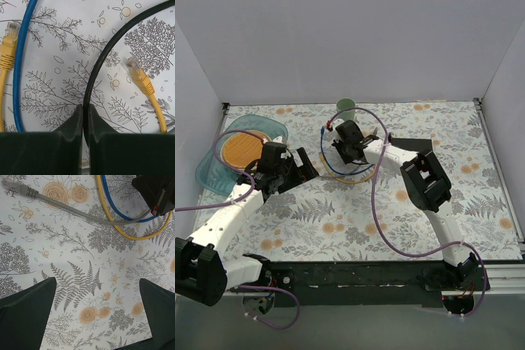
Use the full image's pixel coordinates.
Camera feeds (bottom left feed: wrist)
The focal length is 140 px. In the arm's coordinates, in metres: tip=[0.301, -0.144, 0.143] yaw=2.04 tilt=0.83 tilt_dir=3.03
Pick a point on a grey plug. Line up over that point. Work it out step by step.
Grey plug: pixel (15, 186)
Where the gripper would land: (62, 261)
Gap right in the image ≈ -0.062 m
Gap up in the image ≈ 0.113 m
Image right, in the arm's axes = (cos(yaw), sin(yaw)) = (cos(2.04), sin(2.04)) = (-0.452, 0.892)
Image up, in the arm's axes = (-sin(yaw), cos(yaw)) = (-0.892, -0.452)
Move = gap right · image right + gap up · image up = -0.062 · (-0.452, 0.892) + 0.113 · (-0.892, -0.452) = (-0.073, -0.106) m
Goal = tip + move = (0.301, -0.144) + (-0.073, -0.106) = (0.228, -0.250) m
Distance to move = √((-0.073)² + (-0.106)²) = 0.129 m
Lined up already (within 0.02 m)? 0.129 ≥ 0.02, so no
